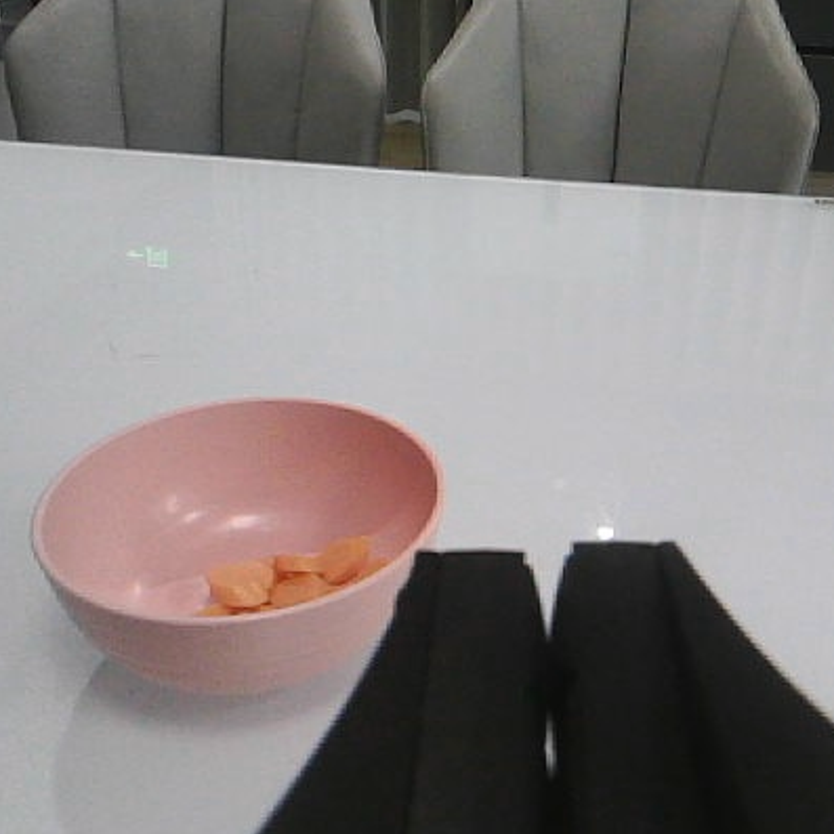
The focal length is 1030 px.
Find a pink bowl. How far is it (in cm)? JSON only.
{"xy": [200, 488], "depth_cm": 41.1}
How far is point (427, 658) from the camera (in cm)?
9.7
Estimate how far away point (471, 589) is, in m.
0.108
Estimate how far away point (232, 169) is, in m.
0.897
